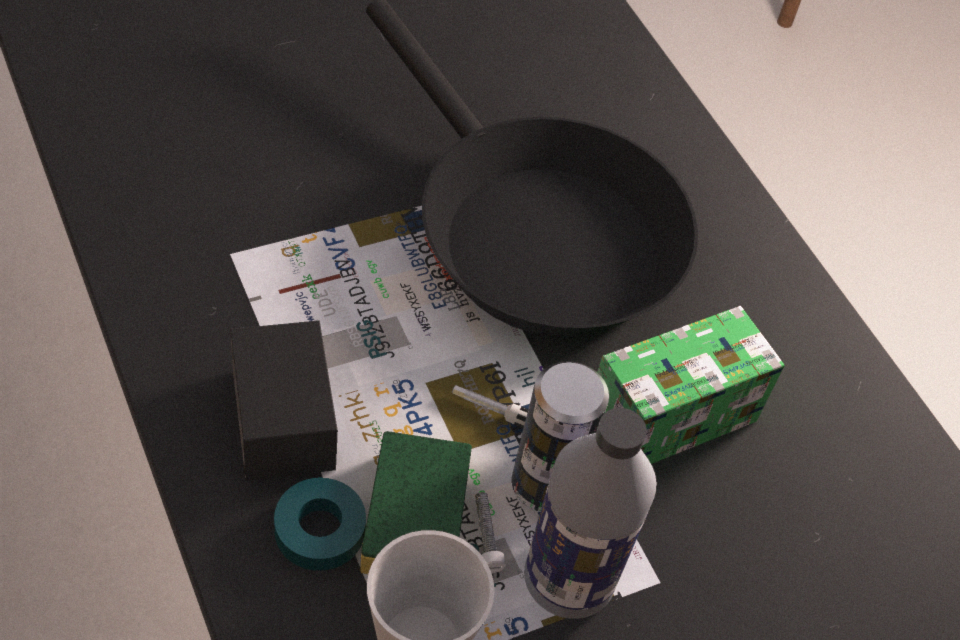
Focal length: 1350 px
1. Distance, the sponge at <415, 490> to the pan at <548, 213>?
They're about 33.1 cm apart.
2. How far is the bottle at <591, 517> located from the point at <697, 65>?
They're about 159.4 cm apart.
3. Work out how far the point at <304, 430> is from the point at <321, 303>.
Approximately 17.3 cm.
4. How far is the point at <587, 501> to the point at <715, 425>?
The distance is about 23.9 cm.
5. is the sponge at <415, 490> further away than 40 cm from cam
yes
